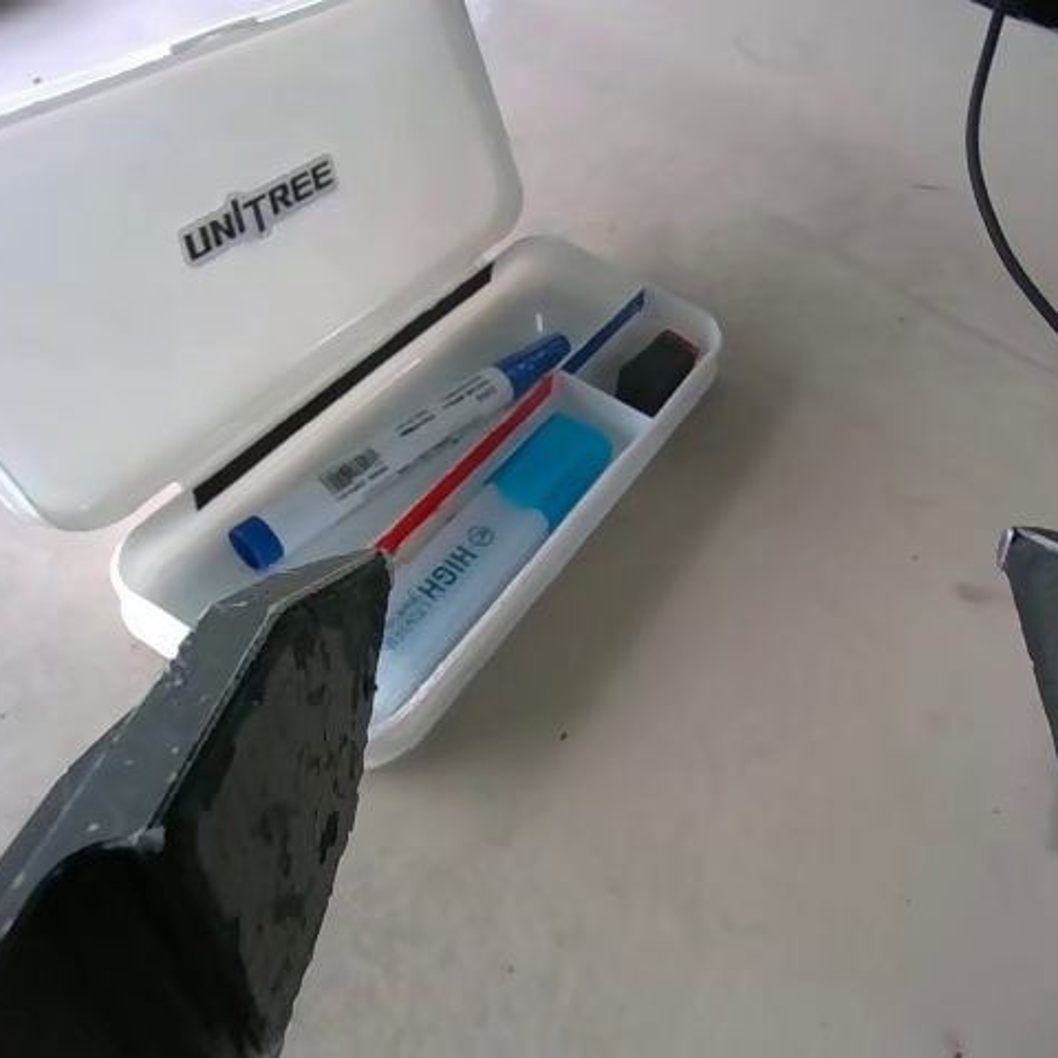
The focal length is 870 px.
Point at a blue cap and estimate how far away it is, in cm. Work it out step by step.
Pixel: (565, 457)
Endpoints: (525, 441), (584, 491)
Apparent size = √((584 − 525)² + (491 − 441)²) = 77 px
Real size ≈ 2.3 cm
Depth = focal length × real size / apparent size = 870 × 2.3 / 77 = 26.0 cm
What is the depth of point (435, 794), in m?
0.195
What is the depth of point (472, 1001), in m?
0.171
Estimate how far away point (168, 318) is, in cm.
21.1
